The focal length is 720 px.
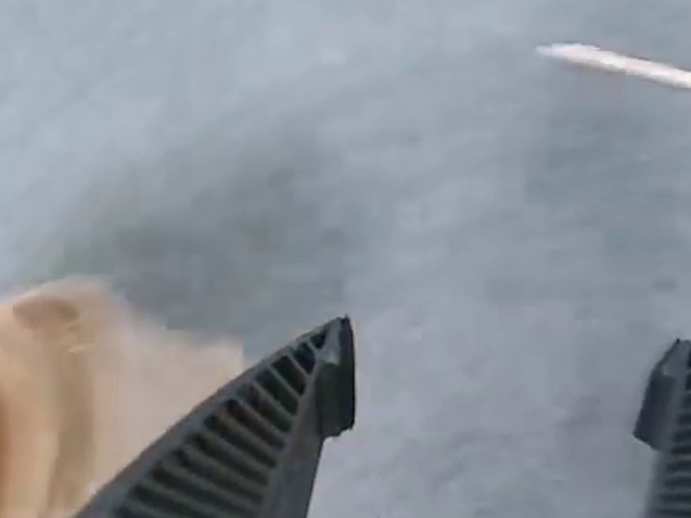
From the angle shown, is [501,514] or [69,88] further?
[69,88]

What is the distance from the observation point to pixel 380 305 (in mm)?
343

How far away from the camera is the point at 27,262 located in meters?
0.37

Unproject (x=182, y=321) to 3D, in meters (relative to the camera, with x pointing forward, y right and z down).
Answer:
(0.355, -0.077, 0.030)

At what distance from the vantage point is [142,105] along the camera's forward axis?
383 mm

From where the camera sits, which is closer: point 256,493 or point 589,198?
point 256,493

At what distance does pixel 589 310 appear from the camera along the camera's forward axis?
0.33 meters

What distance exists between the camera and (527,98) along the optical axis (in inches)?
13.94

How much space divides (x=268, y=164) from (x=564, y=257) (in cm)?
15.3

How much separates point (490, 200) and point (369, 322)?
0.08 m

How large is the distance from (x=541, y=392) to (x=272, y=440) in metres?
0.24

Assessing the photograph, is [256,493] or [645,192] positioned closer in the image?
[256,493]

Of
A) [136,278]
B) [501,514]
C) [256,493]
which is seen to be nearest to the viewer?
[256,493]

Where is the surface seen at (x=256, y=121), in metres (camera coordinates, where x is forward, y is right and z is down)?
(0.372, -0.046, -0.070)

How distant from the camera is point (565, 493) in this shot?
0.31 metres

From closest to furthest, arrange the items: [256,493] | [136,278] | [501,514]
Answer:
[256,493] → [501,514] → [136,278]

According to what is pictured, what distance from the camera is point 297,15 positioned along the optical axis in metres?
0.38

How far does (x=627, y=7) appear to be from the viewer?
358mm

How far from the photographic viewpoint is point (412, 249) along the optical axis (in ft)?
1.14

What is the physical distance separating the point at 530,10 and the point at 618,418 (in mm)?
208

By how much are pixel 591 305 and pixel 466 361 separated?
0.210 ft

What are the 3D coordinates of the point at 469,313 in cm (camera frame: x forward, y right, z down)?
(33.6, 5.8, 2.6)

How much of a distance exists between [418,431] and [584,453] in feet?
0.24
